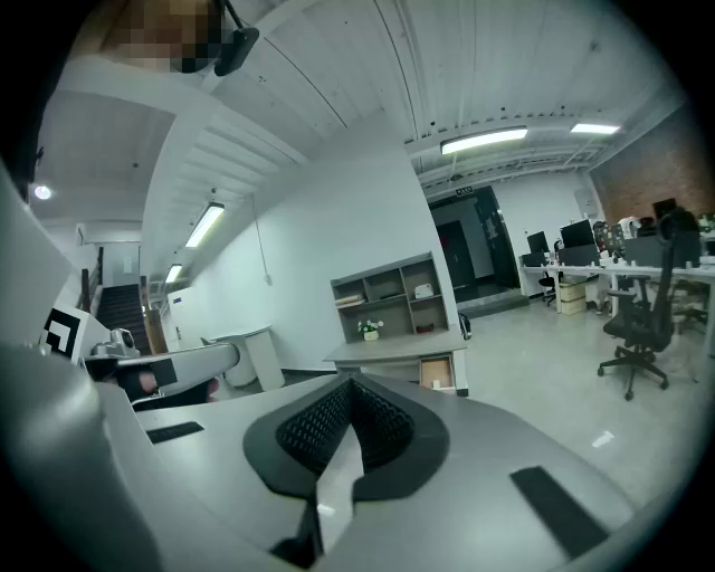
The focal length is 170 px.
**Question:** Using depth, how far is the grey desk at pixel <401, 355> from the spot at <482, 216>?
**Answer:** 423.6 centimetres.

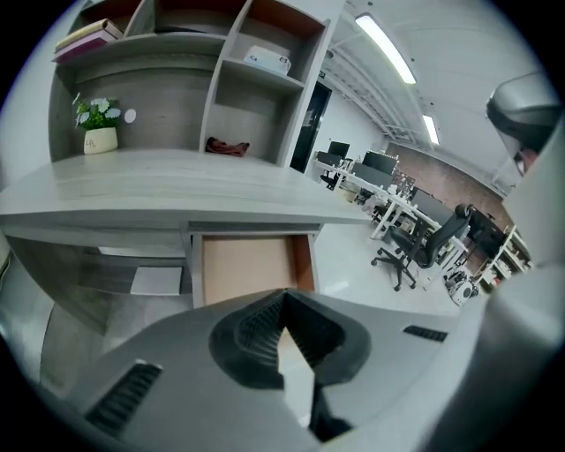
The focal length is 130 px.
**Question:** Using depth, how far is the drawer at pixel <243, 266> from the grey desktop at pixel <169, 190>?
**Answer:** 15.9 centimetres.

